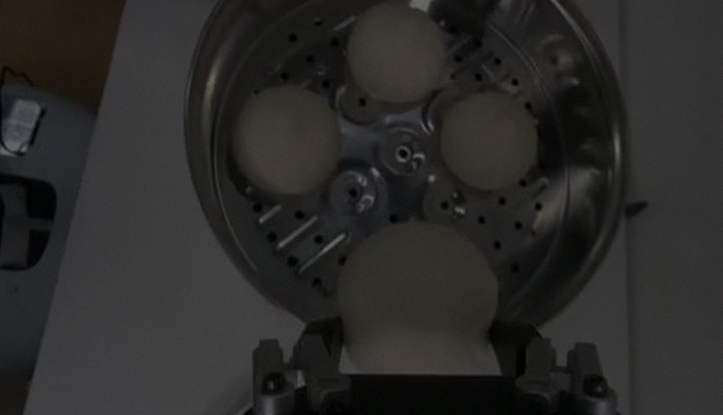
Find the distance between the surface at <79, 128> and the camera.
1.093 metres

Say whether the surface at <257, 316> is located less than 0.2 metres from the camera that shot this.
No

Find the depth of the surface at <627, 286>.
0.552 metres

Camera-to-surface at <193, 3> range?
0.566 metres

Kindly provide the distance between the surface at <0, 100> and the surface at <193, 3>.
0.777 metres

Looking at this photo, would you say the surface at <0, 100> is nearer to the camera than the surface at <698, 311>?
No

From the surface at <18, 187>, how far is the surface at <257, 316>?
0.756 metres

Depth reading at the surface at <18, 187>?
0.984 metres

